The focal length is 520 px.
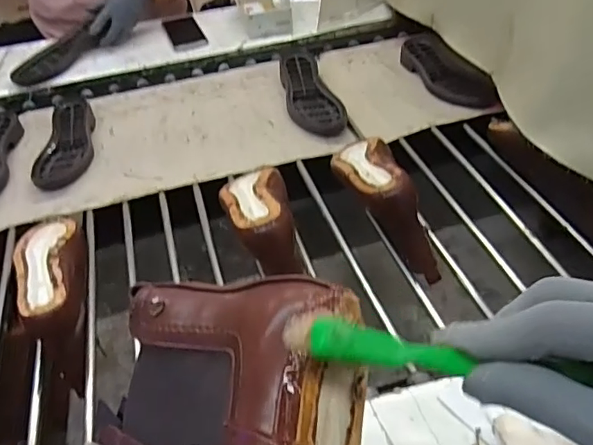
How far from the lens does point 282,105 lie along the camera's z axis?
0.992 metres

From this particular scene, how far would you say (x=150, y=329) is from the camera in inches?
10.25

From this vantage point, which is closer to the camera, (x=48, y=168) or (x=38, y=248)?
(x=38, y=248)

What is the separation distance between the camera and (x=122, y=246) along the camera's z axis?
2.524 ft

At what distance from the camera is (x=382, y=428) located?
1.616 feet

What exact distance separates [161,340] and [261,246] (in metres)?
0.340

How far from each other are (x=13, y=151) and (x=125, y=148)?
20.2 cm

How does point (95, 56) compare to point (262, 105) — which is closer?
point (262, 105)

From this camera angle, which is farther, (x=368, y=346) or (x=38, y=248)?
(x=38, y=248)

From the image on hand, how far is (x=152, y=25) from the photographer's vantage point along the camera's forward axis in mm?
1242

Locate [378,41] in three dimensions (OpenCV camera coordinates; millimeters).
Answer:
(180, -397, 1150)

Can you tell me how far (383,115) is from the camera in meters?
0.961

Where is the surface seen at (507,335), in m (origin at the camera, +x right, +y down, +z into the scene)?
(0.082, 0.044, 0.205)

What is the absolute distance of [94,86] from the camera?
3.618 ft

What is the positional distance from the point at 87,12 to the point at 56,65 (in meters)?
0.182

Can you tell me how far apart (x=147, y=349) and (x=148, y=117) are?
0.824 metres

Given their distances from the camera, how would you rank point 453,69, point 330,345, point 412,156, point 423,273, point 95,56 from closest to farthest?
1. point 330,345
2. point 423,273
3. point 412,156
4. point 453,69
5. point 95,56

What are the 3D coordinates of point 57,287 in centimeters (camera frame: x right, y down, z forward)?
(-28.1, 7.7, 61.4)

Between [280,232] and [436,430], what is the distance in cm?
25.5

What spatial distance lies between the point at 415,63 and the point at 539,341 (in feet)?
3.039

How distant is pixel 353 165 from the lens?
0.737 meters

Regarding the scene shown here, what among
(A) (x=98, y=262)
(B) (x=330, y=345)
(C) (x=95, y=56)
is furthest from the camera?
(C) (x=95, y=56)

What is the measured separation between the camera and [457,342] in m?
0.215
